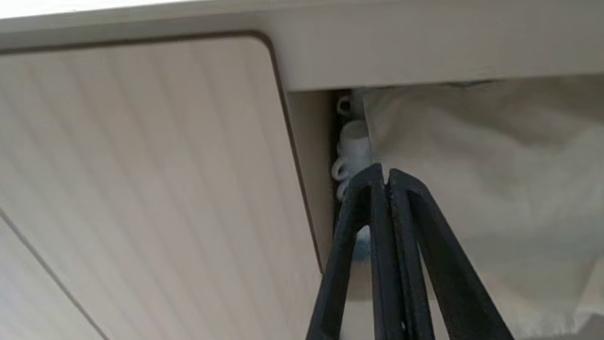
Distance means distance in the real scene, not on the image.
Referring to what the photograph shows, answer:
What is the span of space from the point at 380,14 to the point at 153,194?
35.5 cm

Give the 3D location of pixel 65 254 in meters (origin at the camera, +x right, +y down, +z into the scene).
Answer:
(-0.337, 0.121, 0.784)

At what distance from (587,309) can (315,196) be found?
1.418 feet

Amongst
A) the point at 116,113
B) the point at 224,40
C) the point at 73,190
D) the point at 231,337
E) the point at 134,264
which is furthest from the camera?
the point at 231,337

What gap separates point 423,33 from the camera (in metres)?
0.498

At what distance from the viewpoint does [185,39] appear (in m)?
0.528

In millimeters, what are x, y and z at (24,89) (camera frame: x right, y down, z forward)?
(-290, -83, 590)

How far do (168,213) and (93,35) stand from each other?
0.796 ft

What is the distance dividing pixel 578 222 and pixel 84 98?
26.14 inches

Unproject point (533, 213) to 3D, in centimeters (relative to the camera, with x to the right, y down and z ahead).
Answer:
(33.7, 6.2, 75.1)

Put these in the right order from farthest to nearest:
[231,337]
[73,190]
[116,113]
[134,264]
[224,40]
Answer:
[231,337], [134,264], [73,190], [116,113], [224,40]

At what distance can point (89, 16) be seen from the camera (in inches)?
20.76

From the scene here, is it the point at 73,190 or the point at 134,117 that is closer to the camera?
the point at 134,117

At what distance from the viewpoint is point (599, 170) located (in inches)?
27.89

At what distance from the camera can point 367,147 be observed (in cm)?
82.7

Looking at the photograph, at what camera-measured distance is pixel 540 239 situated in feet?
2.507

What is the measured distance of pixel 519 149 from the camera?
0.747 meters

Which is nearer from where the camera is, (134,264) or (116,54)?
(116,54)

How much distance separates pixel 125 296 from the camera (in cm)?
84.5

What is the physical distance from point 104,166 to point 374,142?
385 mm

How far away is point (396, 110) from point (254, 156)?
0.946 feet

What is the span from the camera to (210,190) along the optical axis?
65.6 centimetres

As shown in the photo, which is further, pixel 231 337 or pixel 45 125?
pixel 231 337
